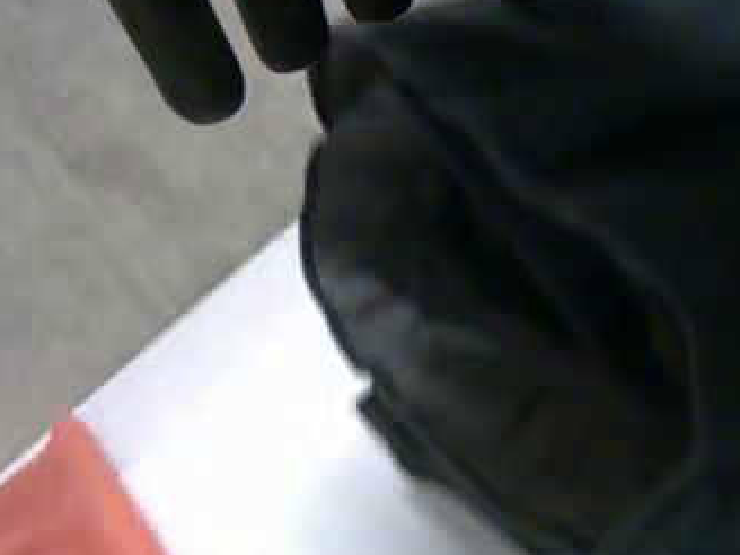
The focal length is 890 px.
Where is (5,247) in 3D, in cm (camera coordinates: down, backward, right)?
(-2.0, -57.1, -21.7)

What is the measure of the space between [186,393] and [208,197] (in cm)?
18.4

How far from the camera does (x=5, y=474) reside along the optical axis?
57.5cm

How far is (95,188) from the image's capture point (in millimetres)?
589

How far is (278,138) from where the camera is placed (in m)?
0.634

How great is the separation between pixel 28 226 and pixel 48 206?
1.7cm

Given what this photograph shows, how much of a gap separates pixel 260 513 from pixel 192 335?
25.9 centimetres

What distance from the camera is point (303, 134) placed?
0.641m

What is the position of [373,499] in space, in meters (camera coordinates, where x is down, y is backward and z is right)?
(0.067, -0.276, 0.002)

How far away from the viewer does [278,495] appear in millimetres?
317

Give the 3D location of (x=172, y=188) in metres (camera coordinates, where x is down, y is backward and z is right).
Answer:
(-0.060, -0.608, -0.128)

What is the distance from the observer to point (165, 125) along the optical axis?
0.603 m

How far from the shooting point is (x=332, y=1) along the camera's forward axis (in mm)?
644

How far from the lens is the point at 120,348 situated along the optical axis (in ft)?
1.981

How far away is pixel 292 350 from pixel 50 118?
25.7 centimetres

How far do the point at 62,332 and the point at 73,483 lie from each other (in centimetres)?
16.7

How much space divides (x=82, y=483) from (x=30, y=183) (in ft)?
0.719

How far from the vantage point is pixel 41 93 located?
571 millimetres
